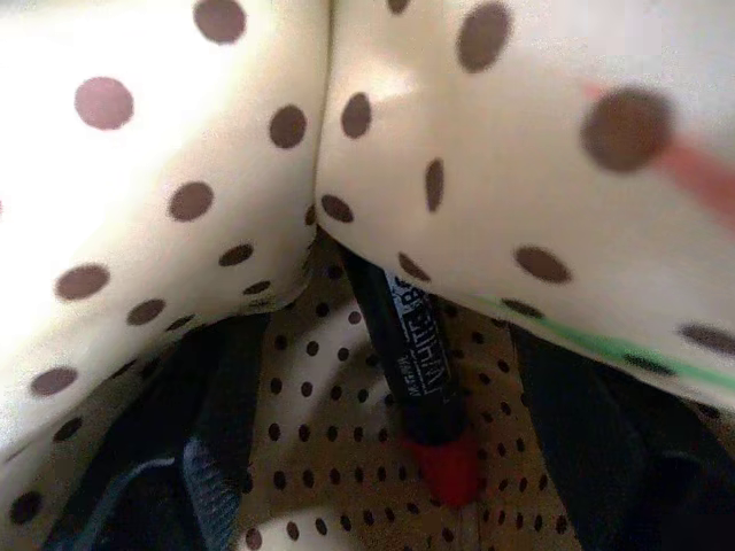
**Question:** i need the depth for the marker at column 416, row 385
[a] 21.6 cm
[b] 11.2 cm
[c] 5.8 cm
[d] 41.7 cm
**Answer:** b

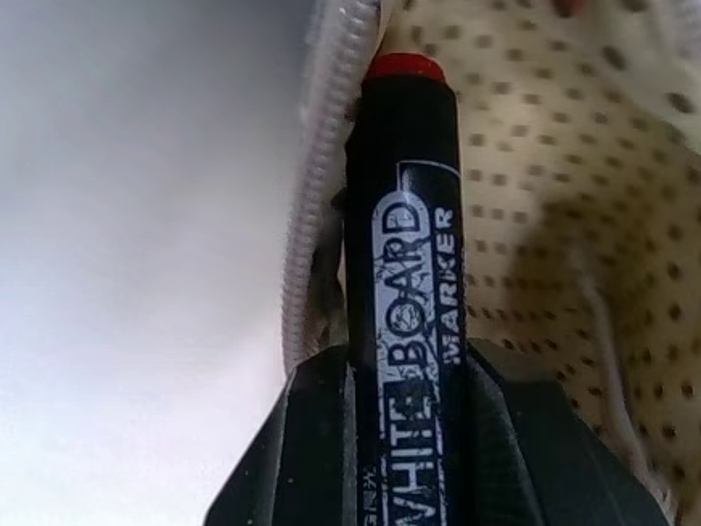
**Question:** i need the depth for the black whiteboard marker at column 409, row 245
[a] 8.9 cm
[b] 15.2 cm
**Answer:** a

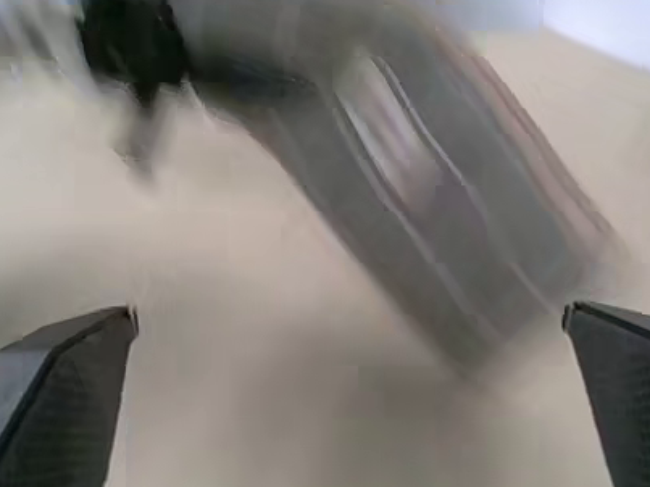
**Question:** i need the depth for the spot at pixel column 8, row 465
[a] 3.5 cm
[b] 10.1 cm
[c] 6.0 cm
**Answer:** c

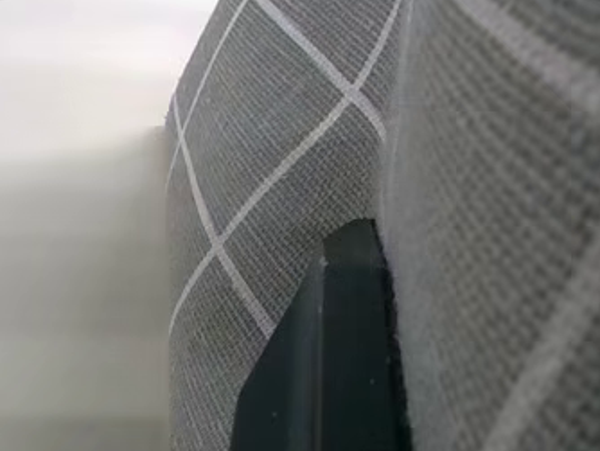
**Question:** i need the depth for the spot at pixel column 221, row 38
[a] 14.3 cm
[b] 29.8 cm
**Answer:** a

